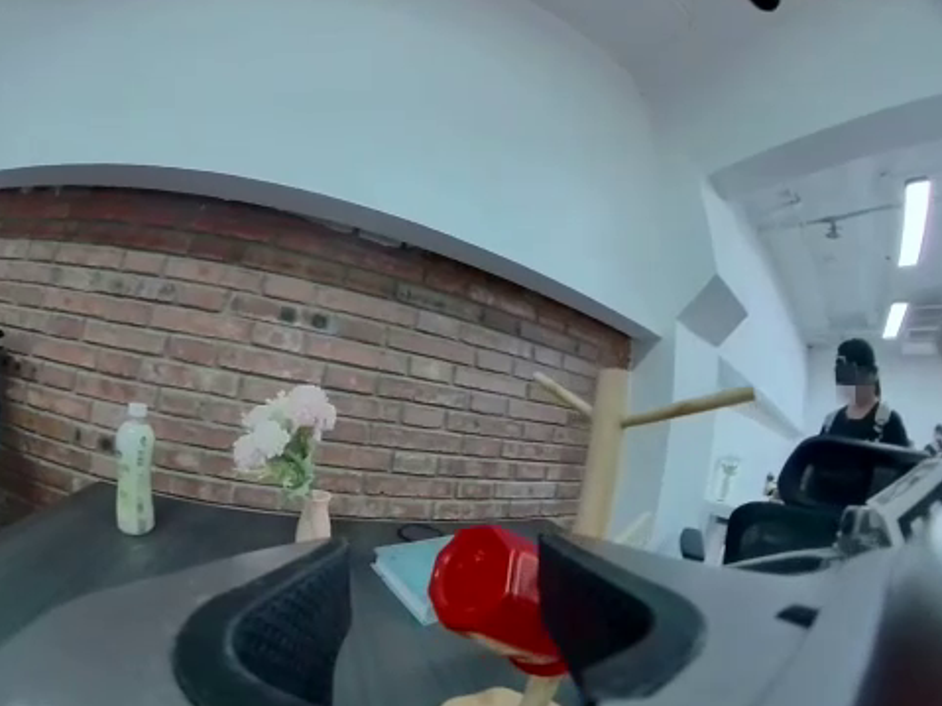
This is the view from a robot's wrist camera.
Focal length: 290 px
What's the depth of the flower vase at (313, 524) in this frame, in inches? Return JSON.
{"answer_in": 16.3}
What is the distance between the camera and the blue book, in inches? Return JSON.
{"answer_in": 16.9}
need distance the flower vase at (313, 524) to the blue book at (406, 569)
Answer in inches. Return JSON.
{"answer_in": 6.4}
